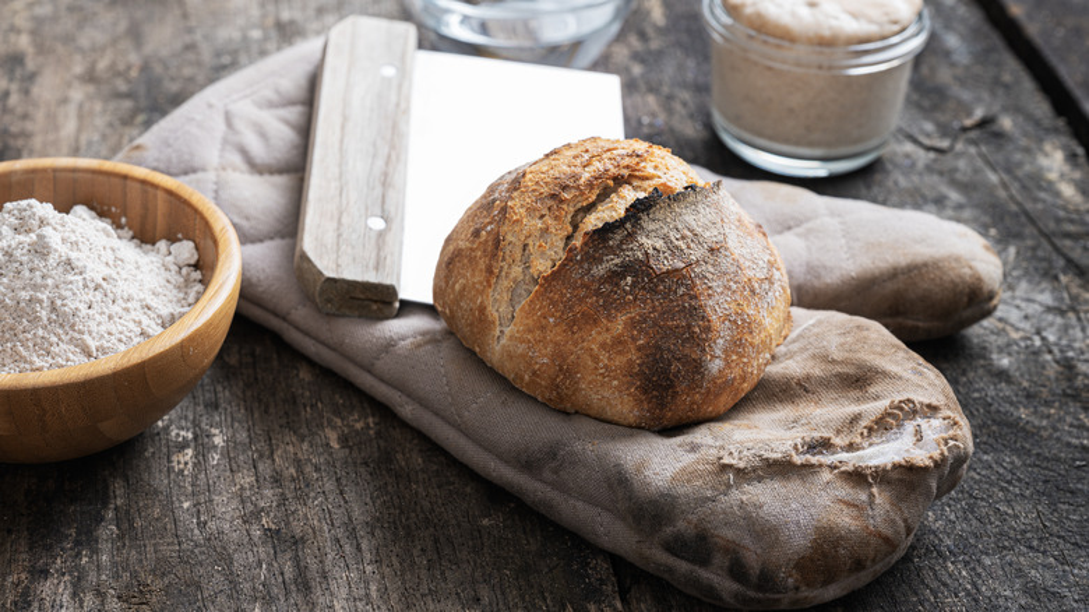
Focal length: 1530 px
In this picture, how far from the camera is the gray quilted oven mitt (cm)?
approx. 46.9 centimetres
The crusty bread loaf @ (616,287) vs the wooden handle of scraper, which is nearer the lens?
the crusty bread loaf
Find the distance between pixel (475,488) and the camera. (in cm)
approx. 50.6 centimetres
